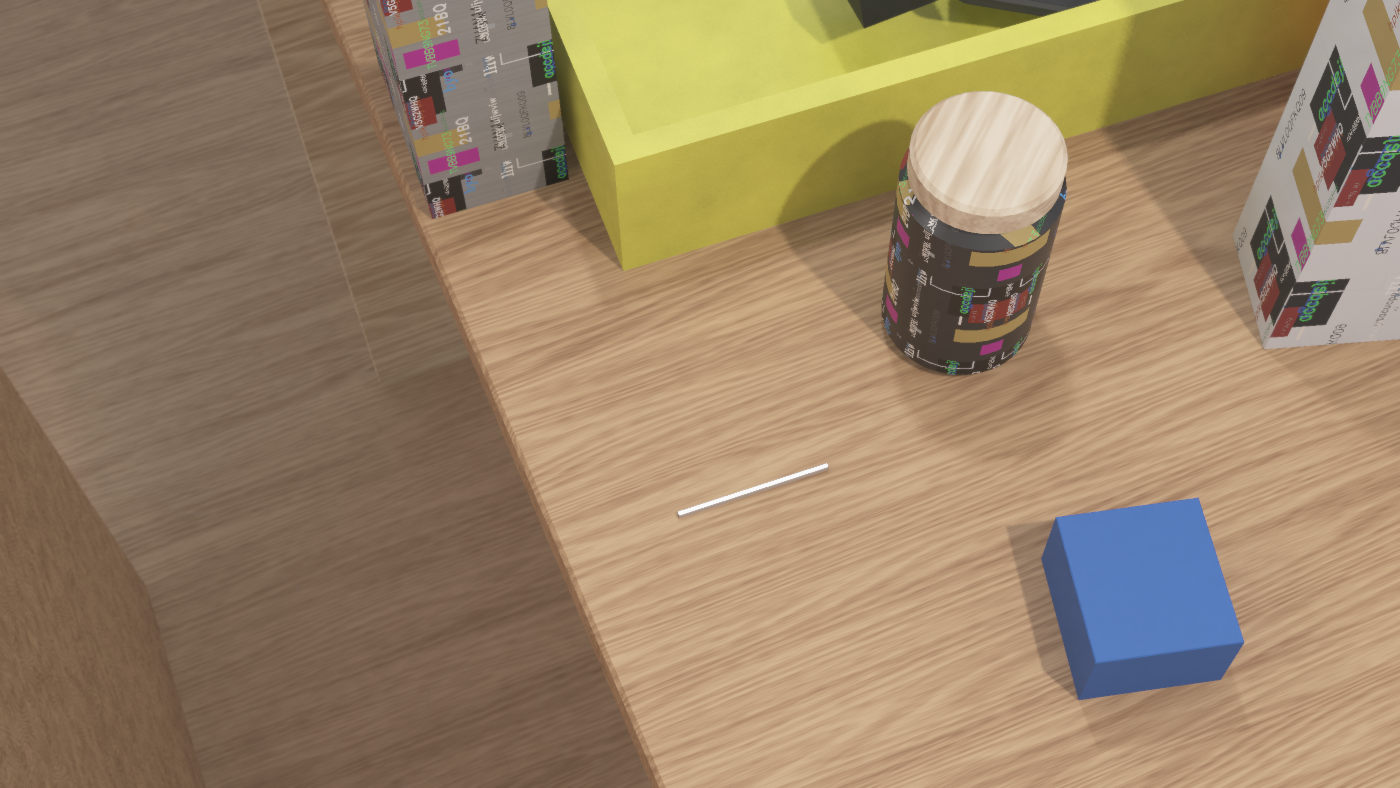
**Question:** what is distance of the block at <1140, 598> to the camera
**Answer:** 0.672 m.

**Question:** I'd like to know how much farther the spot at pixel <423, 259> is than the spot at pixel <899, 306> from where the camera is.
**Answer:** 0.975 m.

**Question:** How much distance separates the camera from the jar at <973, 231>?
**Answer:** 0.675 m.

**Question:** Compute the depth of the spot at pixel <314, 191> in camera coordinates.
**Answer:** 1.992 m.

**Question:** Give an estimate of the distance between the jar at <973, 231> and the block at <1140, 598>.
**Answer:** 0.148 m.

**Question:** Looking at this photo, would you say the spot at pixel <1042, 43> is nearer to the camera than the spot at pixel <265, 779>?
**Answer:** Yes.

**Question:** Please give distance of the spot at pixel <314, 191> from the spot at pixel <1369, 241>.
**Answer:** 1.465 m.

